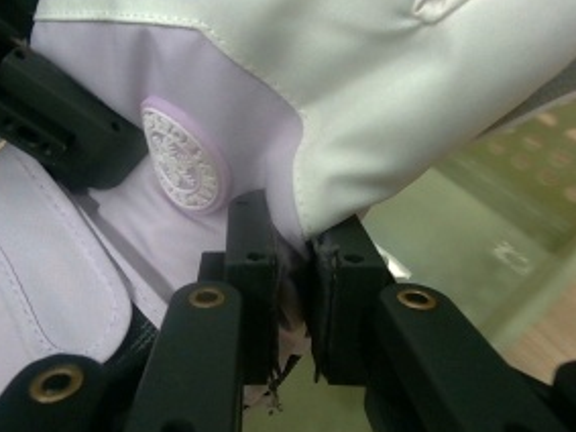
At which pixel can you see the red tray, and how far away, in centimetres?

Not in this picture

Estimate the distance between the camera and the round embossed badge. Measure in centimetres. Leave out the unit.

9.5

